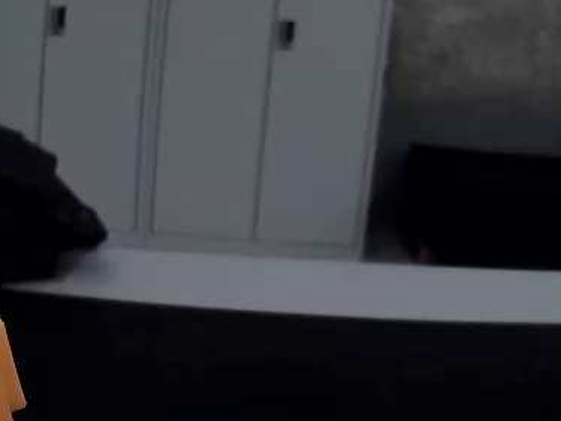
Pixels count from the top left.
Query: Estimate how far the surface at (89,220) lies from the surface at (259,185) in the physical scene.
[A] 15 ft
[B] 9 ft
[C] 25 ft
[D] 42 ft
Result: [B] 9 ft
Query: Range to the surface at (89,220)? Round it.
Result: 3 ft
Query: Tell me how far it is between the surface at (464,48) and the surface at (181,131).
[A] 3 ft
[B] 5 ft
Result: [B] 5 ft
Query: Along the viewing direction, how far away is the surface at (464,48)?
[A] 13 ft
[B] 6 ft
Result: [A] 13 ft
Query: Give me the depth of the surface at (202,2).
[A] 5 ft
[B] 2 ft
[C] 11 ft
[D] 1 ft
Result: [C] 11 ft
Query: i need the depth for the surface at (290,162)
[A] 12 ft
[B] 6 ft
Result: [A] 12 ft
